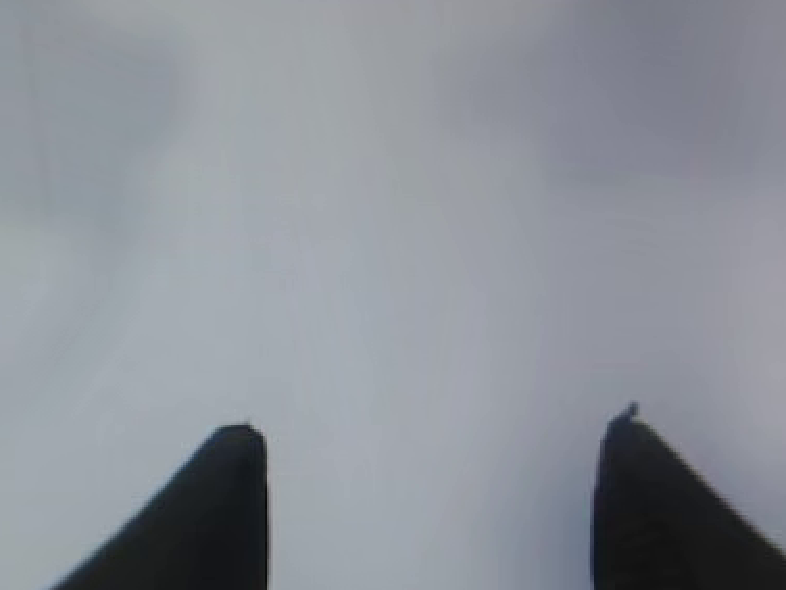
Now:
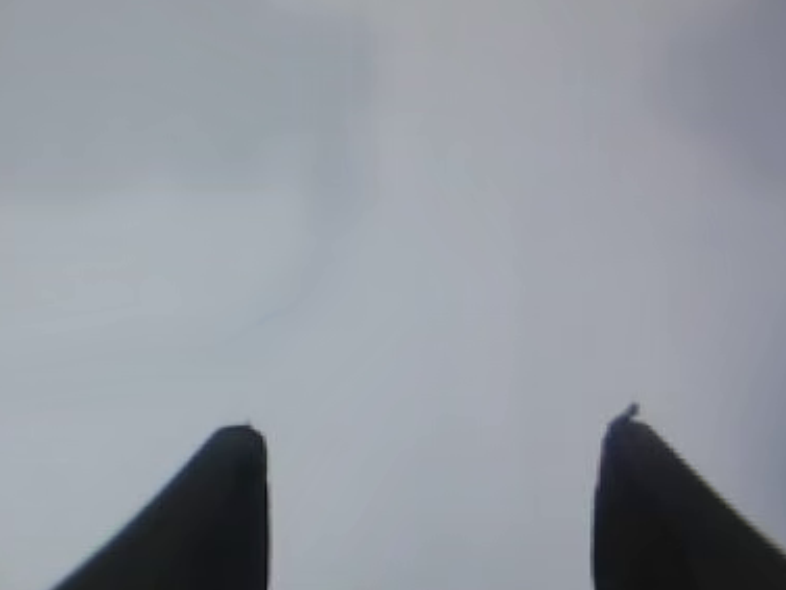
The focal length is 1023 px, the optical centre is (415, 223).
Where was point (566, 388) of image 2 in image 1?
[304, 499]
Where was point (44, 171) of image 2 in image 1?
out of view
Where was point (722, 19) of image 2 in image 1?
[429, 116]
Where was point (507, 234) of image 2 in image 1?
[230, 347]
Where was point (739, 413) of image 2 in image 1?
[478, 502]
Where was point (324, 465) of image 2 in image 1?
out of view
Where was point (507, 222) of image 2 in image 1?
[229, 334]
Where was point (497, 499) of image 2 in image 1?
out of view
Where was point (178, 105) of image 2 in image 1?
out of view
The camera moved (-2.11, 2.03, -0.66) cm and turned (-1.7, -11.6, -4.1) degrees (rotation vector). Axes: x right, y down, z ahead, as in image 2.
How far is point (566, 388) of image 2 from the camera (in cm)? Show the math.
Match in image 1: (304, 499)
Lens distortion: small
Without the rotation = (304, 499) rotated by (1.7, 11.6, 4.1) degrees = (494, 465)
Shift in y = 465 - 388 = 77 px
Pixels from centre = 465 - 223 = 242 px
Depth = (focal length · move down - pixels from centre · move ahead) / shift = (1023 · 2.03 - 242 · (-0.66)) / 77 = (2076.69 - (-159.72)) / 77 = 2236.41 / 77 = 29.0 cm
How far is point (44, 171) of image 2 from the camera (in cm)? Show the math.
Match in image 1: out of view, so can't triangulate
Depth by eye ≈ 28.0 cm
